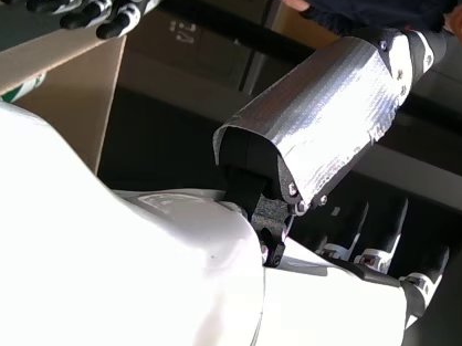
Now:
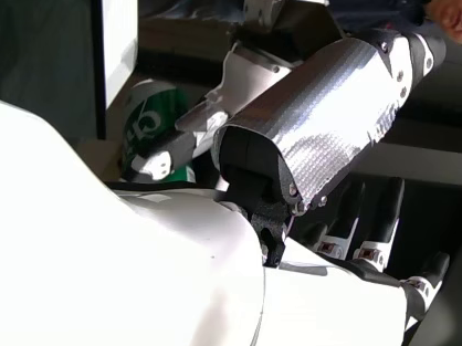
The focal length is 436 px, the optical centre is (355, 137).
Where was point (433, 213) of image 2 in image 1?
[420, 229]
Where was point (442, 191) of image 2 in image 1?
[433, 209]
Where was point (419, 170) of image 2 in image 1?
[414, 183]
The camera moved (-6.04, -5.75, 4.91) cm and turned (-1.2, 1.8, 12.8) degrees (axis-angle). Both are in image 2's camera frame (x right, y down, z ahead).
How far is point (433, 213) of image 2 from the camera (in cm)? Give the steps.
Match in image 1: (420, 229)
Lens distortion: small
With the camera's turn undone = (420, 229) rotated by (1.2, -1.8, -12.8) degrees = (424, 204)
Disparity in x = 424 - 433 = -9 px, too small to triangulate
Depth ≈ 308.1 cm
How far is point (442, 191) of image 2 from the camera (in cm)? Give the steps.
Match in image 1: (433, 209)
Lens distortion: small
With the camera's turn undone = (433, 209) rotated by (1.2, -1.8, -12.8) degrees = (432, 182)
Disparity in x = 432 - 442 = -10 px
Pixels from centre = 432 - 355 = 77 px
Depth = (focal length * move right - pixels from centre * move ahead) / disparity = (436 * (-6.04) - 77 * 4.91) / (-10) = (-2633.44 - 378.07) / (-10) = -3011.51 / (-10) = 301.2 cm
